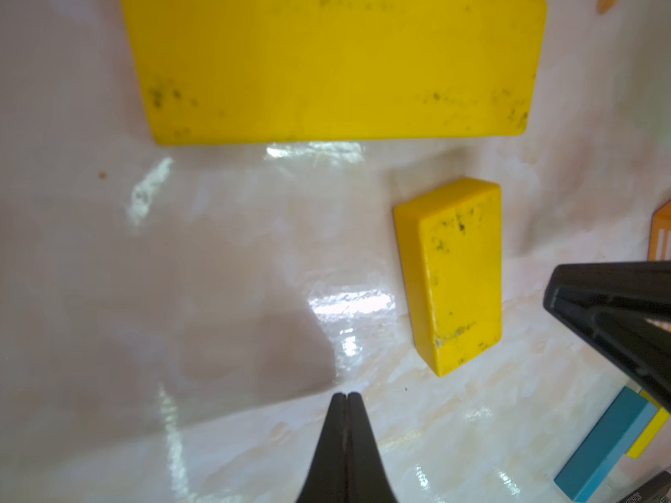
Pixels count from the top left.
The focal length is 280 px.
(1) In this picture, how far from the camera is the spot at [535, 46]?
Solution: Around 68 mm
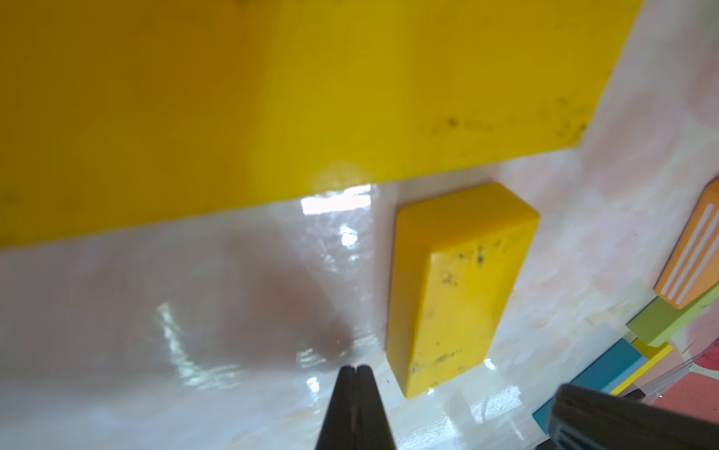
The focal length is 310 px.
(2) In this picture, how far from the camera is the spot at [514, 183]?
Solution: Around 82 mm
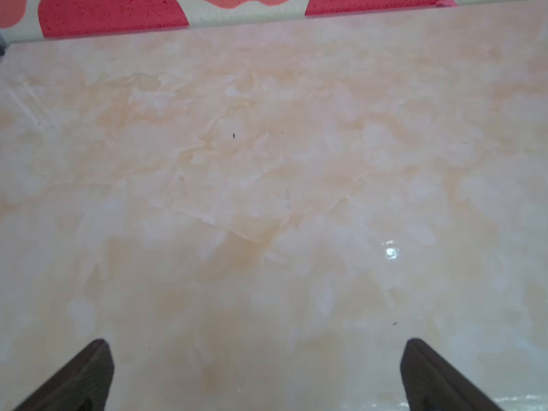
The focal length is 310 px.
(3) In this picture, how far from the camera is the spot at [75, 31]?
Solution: Around 368 mm
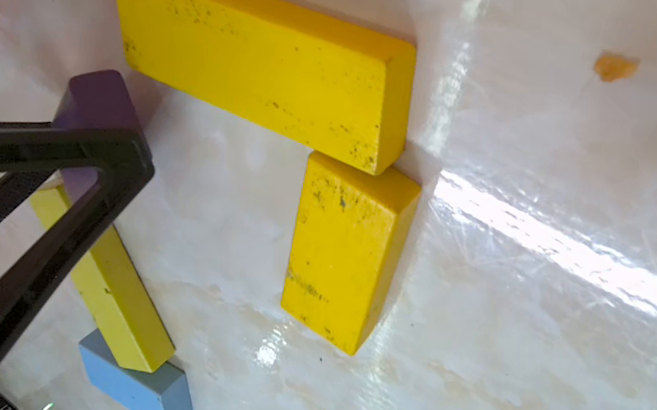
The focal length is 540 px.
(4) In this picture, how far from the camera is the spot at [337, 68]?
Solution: Around 127 mm
